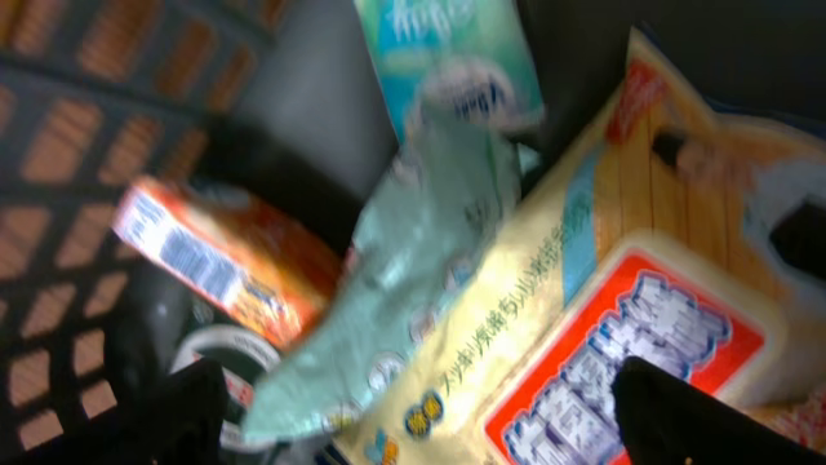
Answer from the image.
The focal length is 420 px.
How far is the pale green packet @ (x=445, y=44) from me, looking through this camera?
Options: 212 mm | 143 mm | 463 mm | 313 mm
143 mm

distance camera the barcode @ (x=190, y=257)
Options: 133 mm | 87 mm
133 mm

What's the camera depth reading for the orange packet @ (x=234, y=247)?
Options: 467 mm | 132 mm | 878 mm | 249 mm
132 mm

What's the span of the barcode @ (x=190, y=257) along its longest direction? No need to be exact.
26 mm

